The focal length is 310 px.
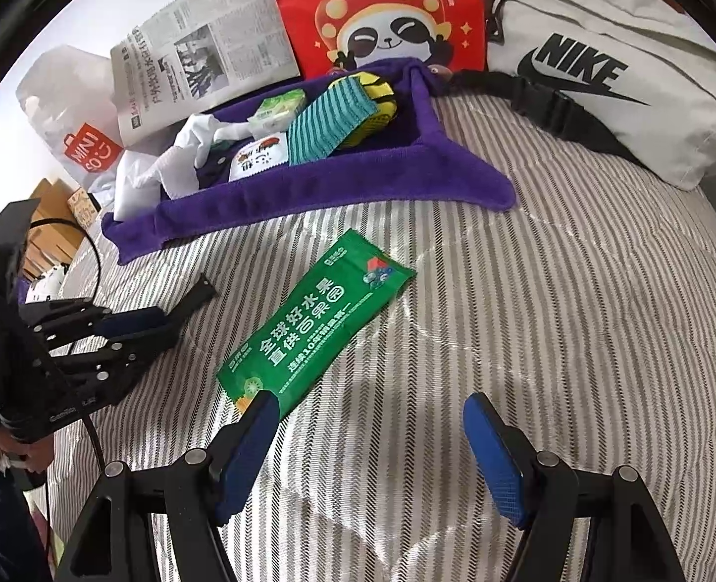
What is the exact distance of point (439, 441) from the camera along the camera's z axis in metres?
0.121

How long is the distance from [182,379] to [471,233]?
209mm

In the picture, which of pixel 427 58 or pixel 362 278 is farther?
pixel 427 58

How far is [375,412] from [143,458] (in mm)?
167

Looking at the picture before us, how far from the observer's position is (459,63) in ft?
0.896

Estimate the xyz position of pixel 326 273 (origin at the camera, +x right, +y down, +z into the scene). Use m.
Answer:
(-0.019, -0.010, 0.181)

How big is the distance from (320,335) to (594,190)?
23.1 cm

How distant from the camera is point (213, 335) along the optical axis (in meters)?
0.184

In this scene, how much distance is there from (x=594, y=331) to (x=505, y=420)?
2.84 inches

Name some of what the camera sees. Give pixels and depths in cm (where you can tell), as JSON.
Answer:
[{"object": "white sachet", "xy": [256, 159], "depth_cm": 27.2}, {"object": "newspaper", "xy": [192, 53]}, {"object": "purple cloth tray", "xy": [315, 187], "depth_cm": 20.4}, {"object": "teal striped cloth", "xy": [328, 123], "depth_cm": 20.8}, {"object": "white shopping bag", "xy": [78, 127]}, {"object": "white Nike bag", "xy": [613, 79]}]

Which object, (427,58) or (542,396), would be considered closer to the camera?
(542,396)

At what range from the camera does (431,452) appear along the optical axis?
0.120m

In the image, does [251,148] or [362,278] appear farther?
[251,148]

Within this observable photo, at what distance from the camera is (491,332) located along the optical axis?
0.143 meters

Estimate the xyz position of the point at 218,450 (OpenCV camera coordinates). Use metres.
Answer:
(-0.040, 0.044, 0.072)

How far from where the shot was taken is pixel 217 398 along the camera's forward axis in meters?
0.159

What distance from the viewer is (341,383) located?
0.486ft

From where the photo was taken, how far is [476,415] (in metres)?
0.096
